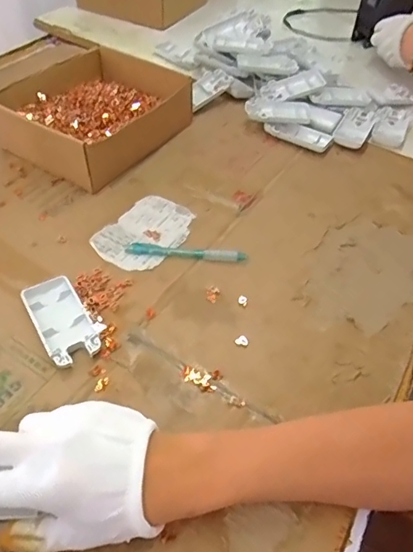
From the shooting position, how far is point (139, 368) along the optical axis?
0.42 metres

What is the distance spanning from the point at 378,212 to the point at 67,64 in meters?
0.47

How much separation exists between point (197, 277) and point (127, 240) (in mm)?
94

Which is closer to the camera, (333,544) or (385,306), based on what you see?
(333,544)

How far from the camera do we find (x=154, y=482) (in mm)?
317

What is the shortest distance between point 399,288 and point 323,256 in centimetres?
8.8

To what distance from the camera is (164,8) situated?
85.2 centimetres

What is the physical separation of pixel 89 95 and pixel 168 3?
0.32m

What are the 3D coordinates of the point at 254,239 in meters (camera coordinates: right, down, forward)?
(0.054, -0.041, 0.522)

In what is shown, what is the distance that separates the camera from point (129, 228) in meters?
0.53

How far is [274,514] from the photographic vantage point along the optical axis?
13.84 inches

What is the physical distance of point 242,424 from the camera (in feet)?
1.29

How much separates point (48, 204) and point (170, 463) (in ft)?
1.15

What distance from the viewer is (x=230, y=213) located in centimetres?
55.1

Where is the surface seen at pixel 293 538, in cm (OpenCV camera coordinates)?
(6.3, 18.8, 34.2)

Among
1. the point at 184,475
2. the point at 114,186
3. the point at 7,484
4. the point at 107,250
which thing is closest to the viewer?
the point at 7,484

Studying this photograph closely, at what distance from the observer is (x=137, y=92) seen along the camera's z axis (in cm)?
67.9

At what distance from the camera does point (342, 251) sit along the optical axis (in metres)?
0.54

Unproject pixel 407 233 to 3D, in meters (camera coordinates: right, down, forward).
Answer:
(0.244, -0.051, 0.562)

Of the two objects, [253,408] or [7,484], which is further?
[253,408]

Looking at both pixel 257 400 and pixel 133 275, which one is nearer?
pixel 257 400

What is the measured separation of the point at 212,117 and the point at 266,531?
1.803ft

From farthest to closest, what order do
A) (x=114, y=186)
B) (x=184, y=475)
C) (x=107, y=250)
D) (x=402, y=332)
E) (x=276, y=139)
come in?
(x=276, y=139), (x=114, y=186), (x=107, y=250), (x=402, y=332), (x=184, y=475)
